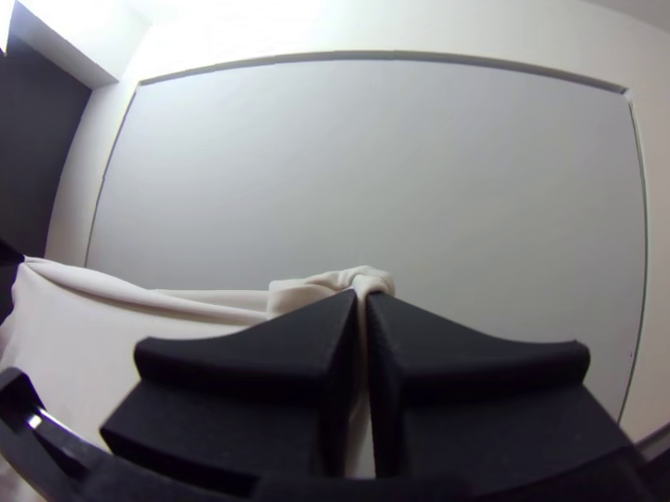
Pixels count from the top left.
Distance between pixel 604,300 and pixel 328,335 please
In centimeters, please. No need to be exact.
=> Around 84 centimeters
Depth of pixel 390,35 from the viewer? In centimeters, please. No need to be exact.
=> Around 76 centimeters
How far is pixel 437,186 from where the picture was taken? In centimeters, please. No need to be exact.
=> Around 68 centimeters
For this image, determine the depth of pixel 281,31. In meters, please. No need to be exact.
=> Around 0.83 meters
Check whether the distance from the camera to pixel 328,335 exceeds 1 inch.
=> Yes
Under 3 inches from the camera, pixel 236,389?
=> Yes
